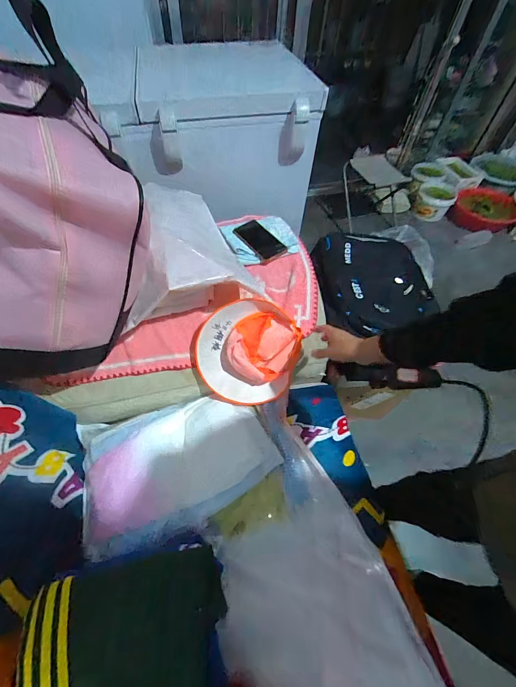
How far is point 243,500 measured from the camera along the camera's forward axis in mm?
594

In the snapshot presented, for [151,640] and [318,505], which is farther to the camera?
[318,505]

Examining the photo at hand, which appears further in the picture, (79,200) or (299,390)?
(299,390)

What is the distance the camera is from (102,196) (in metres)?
0.344

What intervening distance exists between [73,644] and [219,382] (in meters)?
0.464

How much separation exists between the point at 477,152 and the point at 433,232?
84.0 centimetres

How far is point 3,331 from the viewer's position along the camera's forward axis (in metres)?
0.401

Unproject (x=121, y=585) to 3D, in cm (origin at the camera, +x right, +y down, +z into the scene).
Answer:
(-21.9, 38.6, 46.5)

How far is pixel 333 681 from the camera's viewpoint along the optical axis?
50.6 centimetres

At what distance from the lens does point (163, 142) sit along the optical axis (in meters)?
0.808

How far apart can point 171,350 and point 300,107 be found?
768 millimetres

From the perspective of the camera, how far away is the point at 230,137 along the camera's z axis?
0.883m

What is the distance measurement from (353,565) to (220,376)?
453mm

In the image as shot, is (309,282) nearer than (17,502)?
No

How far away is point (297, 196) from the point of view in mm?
1220

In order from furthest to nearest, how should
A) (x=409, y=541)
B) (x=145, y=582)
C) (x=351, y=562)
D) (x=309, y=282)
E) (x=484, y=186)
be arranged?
(x=484, y=186) > (x=409, y=541) > (x=309, y=282) > (x=351, y=562) > (x=145, y=582)

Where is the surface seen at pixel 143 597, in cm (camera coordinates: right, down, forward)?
(-18.3, 39.7, 46.0)

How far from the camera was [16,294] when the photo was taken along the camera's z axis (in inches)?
15.00

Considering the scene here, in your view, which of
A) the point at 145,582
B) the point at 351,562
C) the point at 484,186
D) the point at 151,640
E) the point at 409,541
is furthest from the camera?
the point at 484,186

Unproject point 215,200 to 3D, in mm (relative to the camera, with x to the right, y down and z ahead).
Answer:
(-170, -559, 1144)

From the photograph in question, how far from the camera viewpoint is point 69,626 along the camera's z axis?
406 millimetres

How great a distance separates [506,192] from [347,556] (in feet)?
7.678

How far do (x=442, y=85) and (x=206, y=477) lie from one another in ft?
8.322
